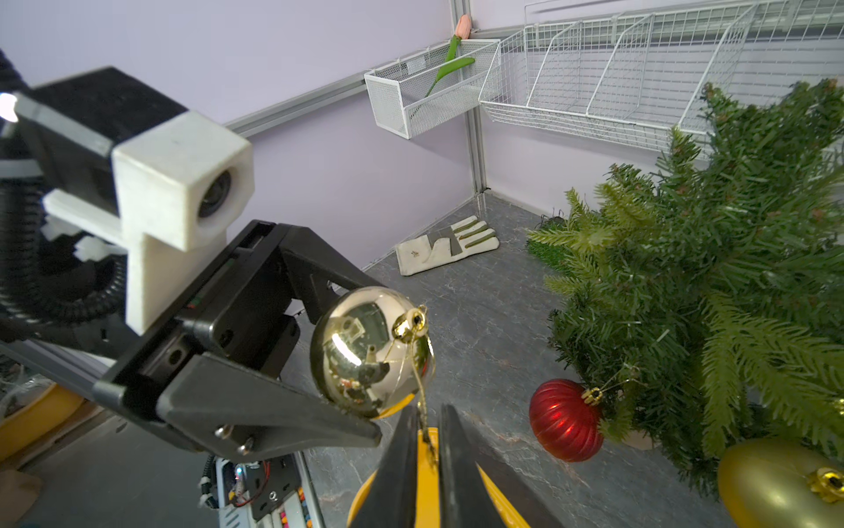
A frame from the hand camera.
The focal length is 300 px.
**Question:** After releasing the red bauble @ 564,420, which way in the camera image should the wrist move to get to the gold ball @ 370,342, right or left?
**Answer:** left

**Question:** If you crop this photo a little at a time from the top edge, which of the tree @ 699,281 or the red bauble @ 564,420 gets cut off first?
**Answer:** the tree

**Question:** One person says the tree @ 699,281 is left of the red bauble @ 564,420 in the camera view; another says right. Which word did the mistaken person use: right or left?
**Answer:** left

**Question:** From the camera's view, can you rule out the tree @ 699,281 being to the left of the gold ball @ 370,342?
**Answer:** yes

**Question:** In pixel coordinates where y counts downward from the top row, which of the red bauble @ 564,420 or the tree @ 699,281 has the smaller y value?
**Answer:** the tree

